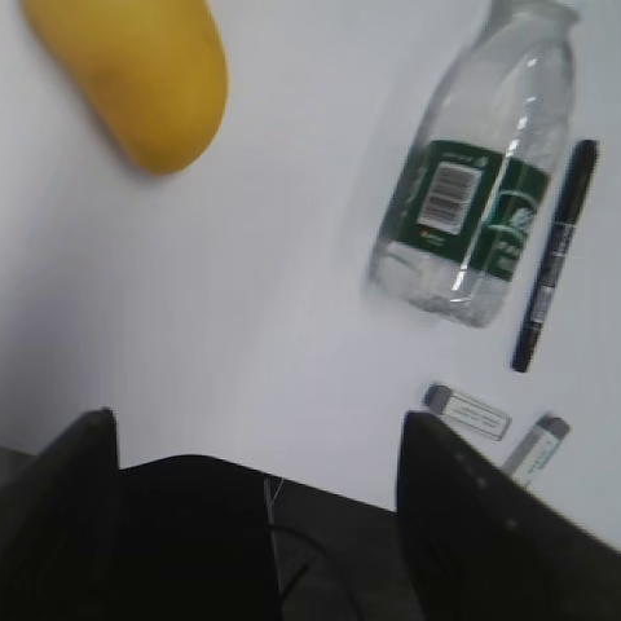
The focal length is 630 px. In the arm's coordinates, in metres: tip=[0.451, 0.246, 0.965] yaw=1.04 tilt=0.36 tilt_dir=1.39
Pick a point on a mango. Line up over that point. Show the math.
Mango: at (146, 58)
Spot straight below the gripper: (115, 268)
Gap right in the picture ≈ 0.009 m
Gap up in the picture ≈ 0.088 m
Picture right, in the arm's axes = (cos(yaw), sin(yaw)) = (cos(1.04), sin(1.04)) = (0.506, 0.862)
Picture up, in the arm's axes = (-sin(yaw), cos(yaw)) = (-0.862, 0.506)
Move = gap right · picture right + gap up · picture up = 0.009 · (0.506, 0.862) + 0.088 · (-0.862, 0.506) = (-0.071, 0.052) m
New position = tip + move = (0.451, 0.246) + (-0.071, 0.052) = (0.380, 0.298) m
Distance to move = √((-0.071)² + 0.052²) = 0.088 m
Lined up already (within 0.02 m)? 0.088 ≥ 0.02, so no
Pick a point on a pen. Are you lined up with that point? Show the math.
Pen: at (584, 161)
Spot straight below the gripper: (115, 268)
Gap right in the picture ≈ 0.260 m
Gap up in the picture ≈ 0.046 m
Picture right, in the arm's axes = (cos(yaw), sin(yaw)) = (cos(1.04), sin(1.04)) = (0.506, 0.862)
Picture up, in the arm's axes = (-sin(yaw), cos(yaw)) = (-0.862, 0.506)
Move = gap right · picture right + gap up · picture up = 0.260 · (0.506, 0.862) + 0.046 · (-0.862, 0.506) = (0.092, 0.247) m
New position = tip + move = (0.451, 0.246) + (0.092, 0.247) = (0.543, 0.493) m
Distance to move = √(0.092² + 0.247²) = 0.264 m
Lined up (within 0.02 m)? 0.264 ≥ 0.02, so no
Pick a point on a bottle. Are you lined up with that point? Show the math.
Bottle: at (492, 136)
Spot straight below the gripper: (115, 268)
Gap right in the picture ≈ 0.164 m
Gap up in the picture ≈ 0.060 m
Picture right, in the arm's axes = (cos(yaw), sin(yaw)) = (cos(1.04), sin(1.04)) = (0.506, 0.862)
Picture up, in the arm's axes = (-sin(yaw), cos(yaw)) = (-0.862, 0.506)
Move = gap right · picture right + gap up · picture up = 0.164 · (0.506, 0.862) + 0.060 · (-0.862, 0.506) = (0.031, 0.172) m
New position = tip + move = (0.451, 0.246) + (0.031, 0.172) = (0.482, 0.418) m
Distance to move = √(0.031² + 0.172²) = 0.175 m
Lined up (within 0.02 m)? 0.175 ≥ 0.02, so no
